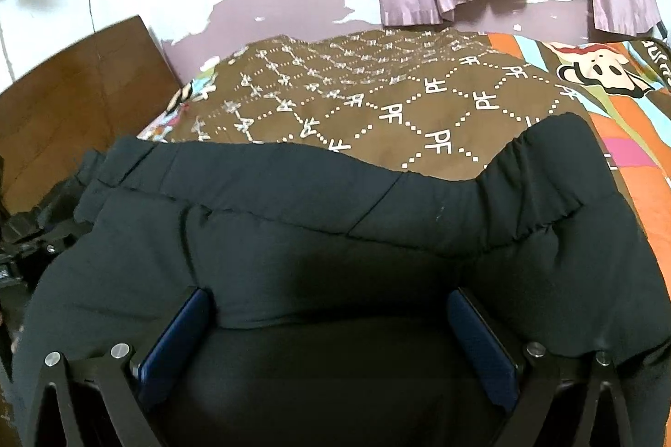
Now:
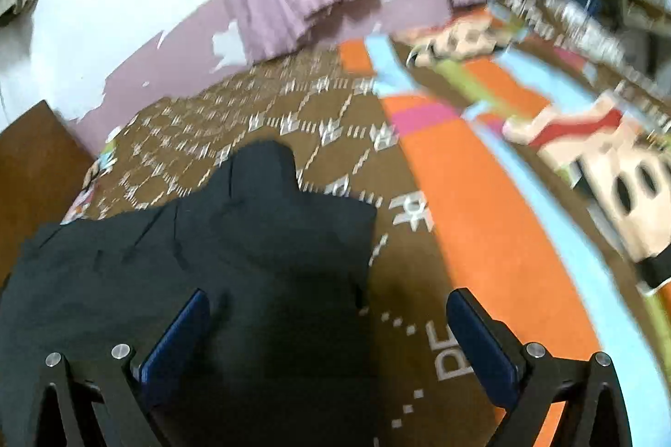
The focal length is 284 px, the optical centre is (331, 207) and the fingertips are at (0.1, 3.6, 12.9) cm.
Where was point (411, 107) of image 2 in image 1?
[623, 134]
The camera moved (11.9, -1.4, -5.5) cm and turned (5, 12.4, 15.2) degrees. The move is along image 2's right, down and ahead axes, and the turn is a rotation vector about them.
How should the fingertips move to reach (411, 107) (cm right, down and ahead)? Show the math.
Match in image 1: (623, 134)
Lens distortion: too large to triangulate
Estimated depth ≈ 25.7 cm
Right of the camera ≈ 7.8 cm
Down from the camera ≈ -9.8 cm
From the fingertips = (right, down, depth) − fingertips = (7.8, -9.8, 25.7) − (0.1, 3.6, 12.9) = (7.7, -13.4, 12.8) cm
If I closed now, would that point be between the fingertips? no
